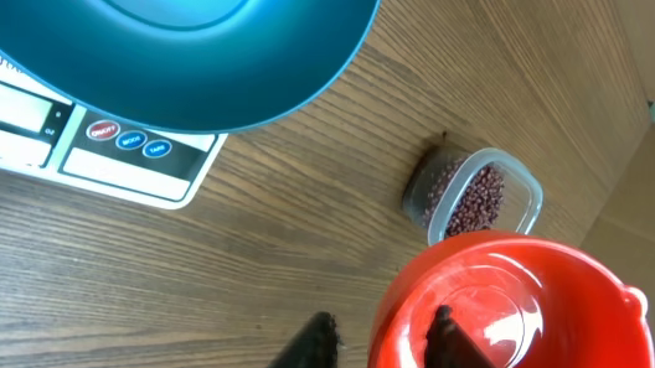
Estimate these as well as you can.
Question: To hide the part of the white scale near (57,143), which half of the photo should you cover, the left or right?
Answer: left

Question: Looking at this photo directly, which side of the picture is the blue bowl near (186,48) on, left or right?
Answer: left

